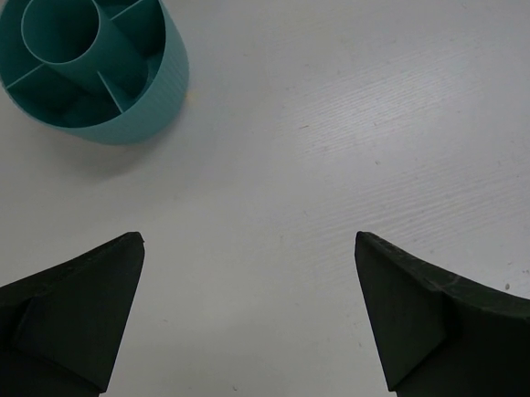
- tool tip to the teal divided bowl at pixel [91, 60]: 21.3 centimeters
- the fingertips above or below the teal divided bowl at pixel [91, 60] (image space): below
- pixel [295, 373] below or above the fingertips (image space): below
